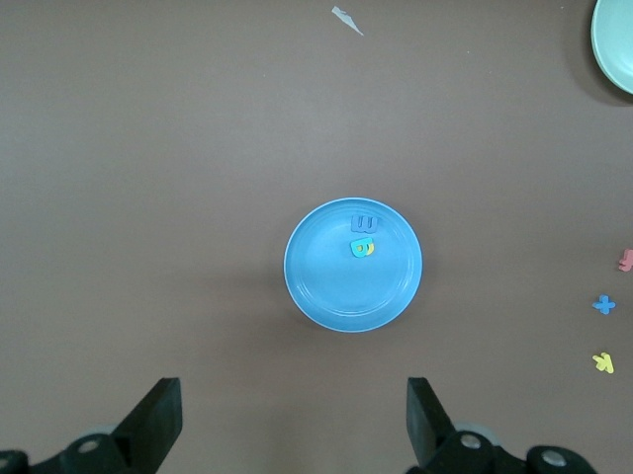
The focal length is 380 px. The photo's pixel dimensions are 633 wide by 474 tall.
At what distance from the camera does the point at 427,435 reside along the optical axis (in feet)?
0.397

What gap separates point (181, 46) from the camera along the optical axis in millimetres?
529

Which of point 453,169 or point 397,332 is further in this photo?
point 397,332

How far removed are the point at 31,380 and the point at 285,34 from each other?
25.85 inches

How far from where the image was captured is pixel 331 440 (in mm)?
615

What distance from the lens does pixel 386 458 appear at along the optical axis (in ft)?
2.032

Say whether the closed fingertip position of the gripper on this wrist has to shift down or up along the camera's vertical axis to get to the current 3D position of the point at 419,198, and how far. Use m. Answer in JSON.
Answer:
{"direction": "up", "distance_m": 0.124}

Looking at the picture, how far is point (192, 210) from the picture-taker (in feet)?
1.844

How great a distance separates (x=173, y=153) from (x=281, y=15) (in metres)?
0.244

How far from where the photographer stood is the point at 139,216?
564 mm

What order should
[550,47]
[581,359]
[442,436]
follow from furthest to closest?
[581,359] > [550,47] > [442,436]

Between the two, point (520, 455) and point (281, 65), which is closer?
point (281, 65)

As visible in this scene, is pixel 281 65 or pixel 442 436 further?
pixel 281 65

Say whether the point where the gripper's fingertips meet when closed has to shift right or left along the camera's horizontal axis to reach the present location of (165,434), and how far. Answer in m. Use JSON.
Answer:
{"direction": "left", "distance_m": 0.045}

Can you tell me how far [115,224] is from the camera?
0.565m

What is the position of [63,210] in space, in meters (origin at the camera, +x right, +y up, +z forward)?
(-0.379, 0.045, 0.563)

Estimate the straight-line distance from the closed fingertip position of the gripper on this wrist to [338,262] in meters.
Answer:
0.405

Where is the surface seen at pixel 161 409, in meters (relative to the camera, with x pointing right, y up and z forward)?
(-0.055, -0.058, 0.131)

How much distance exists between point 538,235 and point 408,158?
0.227m

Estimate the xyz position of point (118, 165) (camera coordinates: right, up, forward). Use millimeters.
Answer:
(-292, 110, 553)

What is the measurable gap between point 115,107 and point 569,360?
2.565ft

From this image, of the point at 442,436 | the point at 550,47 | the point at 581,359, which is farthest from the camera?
the point at 581,359

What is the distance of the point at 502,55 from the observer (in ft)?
1.738

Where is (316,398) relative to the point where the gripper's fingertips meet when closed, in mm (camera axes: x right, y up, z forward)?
(6, -187, 440)

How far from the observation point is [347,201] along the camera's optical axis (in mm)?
538

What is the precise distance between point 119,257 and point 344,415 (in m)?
0.427

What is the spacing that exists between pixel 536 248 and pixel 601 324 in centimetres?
16.3
